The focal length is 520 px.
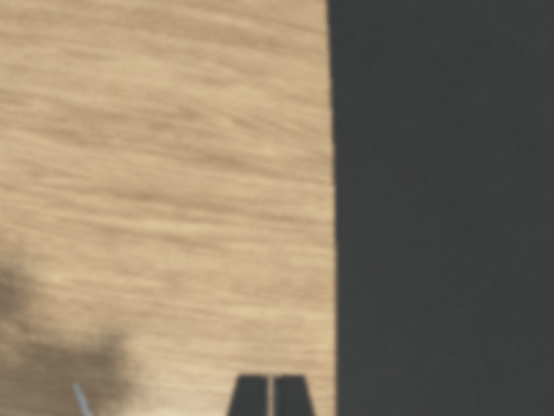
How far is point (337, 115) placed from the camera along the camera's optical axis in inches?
61.79

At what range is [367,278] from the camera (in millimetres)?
1375

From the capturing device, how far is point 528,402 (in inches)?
53.77

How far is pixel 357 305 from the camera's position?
1.335 m

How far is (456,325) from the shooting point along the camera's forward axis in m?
1.398

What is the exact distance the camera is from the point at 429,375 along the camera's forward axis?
4.309 ft

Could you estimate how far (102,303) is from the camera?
39.0 cm

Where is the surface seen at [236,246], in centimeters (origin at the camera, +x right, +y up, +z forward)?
(-3.5, -3.3, 44.3)

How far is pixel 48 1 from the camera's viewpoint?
48.6 centimetres

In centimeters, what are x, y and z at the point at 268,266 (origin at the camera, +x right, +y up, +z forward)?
(-0.7, -5.0, 44.5)

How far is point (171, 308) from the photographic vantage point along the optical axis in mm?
406
